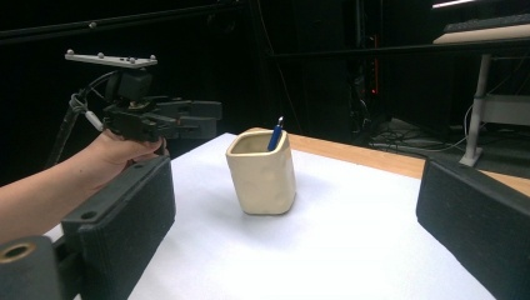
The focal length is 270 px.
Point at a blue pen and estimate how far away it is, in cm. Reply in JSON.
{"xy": [276, 134], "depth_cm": 41.4}
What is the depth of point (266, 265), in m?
0.33
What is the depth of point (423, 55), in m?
1.01
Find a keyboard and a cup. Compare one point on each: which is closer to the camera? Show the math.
Keyboard: pixel (514, 20), depth ~ 108.7 cm
Cup: pixel (261, 170), depth ~ 36.9 cm
Compare the depths: 36.9 < 108.7
Closer: cup
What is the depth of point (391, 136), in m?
1.96
